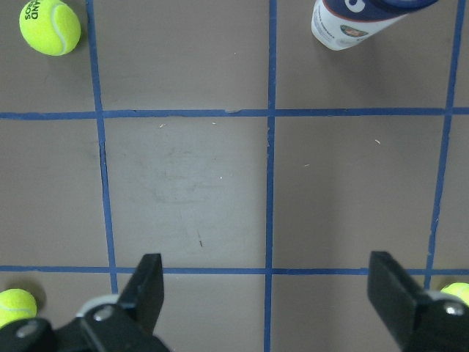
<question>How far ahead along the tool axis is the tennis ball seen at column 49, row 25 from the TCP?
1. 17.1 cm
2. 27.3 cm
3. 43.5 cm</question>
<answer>2</answer>
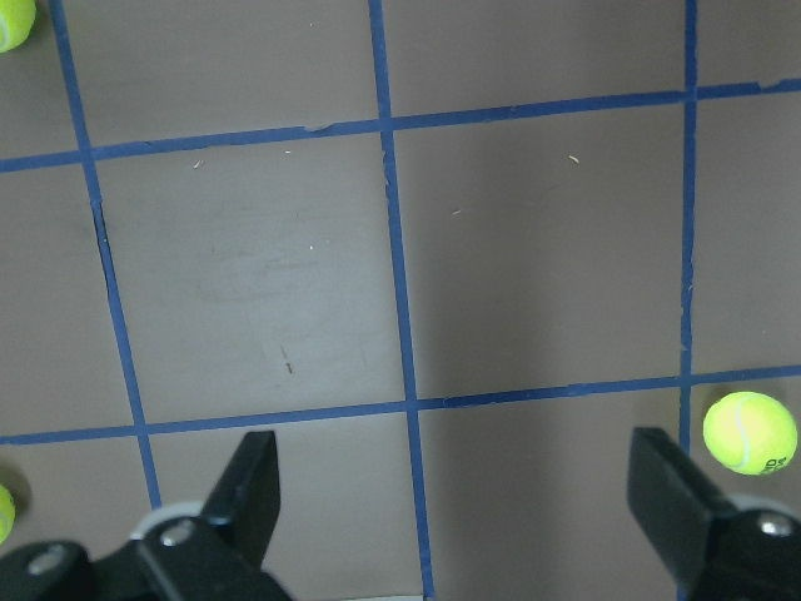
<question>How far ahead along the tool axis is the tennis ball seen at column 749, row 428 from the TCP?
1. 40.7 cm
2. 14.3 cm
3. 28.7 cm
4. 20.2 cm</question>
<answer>3</answer>
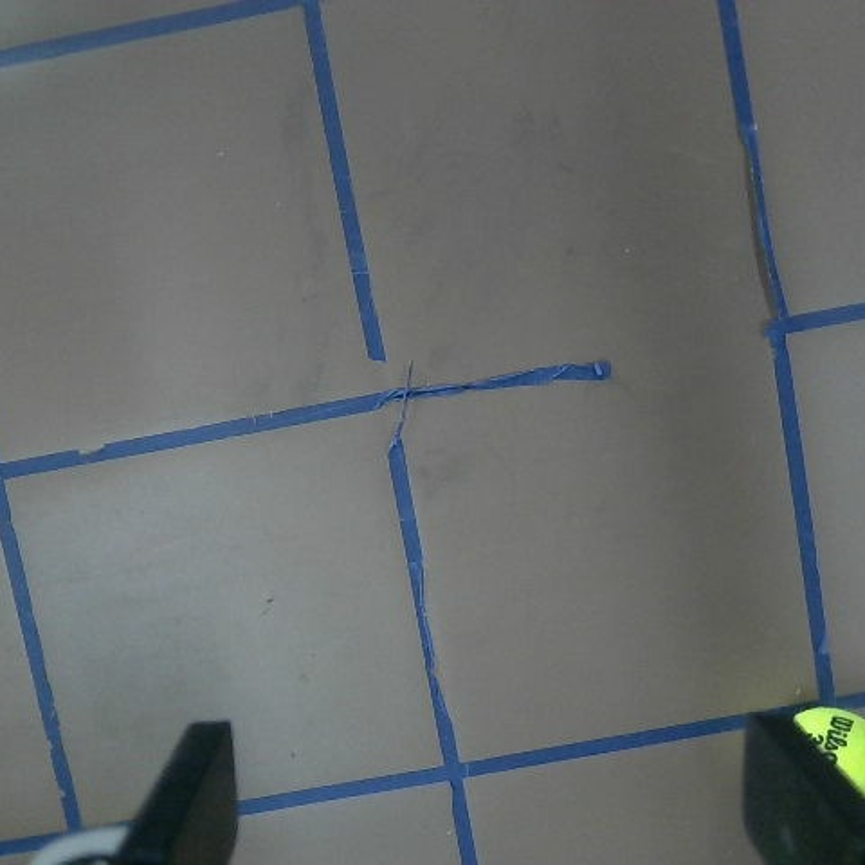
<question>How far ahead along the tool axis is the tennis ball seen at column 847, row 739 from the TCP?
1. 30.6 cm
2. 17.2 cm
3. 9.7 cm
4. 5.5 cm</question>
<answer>1</answer>
